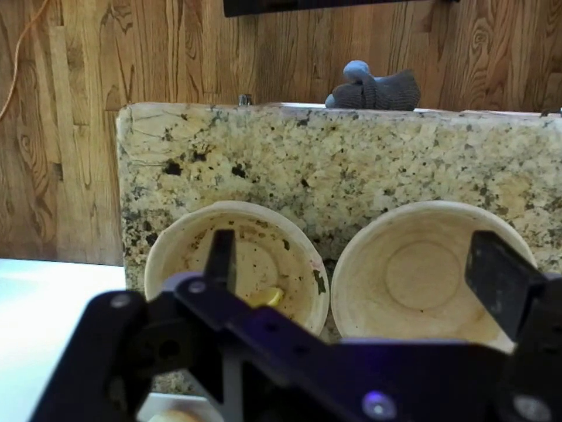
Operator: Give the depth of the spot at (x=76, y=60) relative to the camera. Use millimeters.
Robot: That's 1416 millimeters.
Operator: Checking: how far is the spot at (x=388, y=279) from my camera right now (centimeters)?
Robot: Roughly 50.5 centimeters from the viewpoint.
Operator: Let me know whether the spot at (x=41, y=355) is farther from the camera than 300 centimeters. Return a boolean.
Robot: false
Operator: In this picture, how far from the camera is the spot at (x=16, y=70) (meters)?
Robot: Looks like 1.459 meters.
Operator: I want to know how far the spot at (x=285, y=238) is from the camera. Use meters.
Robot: It's 0.495 meters away.
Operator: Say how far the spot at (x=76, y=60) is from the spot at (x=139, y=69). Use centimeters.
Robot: Roughly 21.8 centimeters in a straight line.
